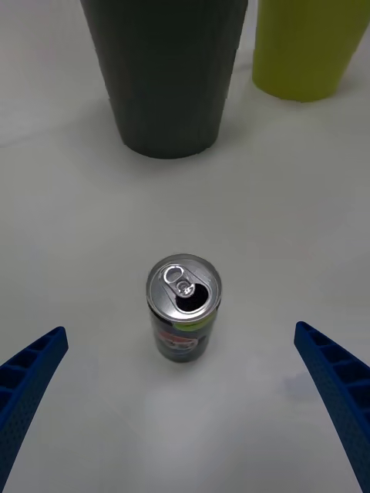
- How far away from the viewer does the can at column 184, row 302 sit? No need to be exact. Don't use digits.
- two hundred five millimetres
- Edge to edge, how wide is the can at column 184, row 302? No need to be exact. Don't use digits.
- forty-five millimetres
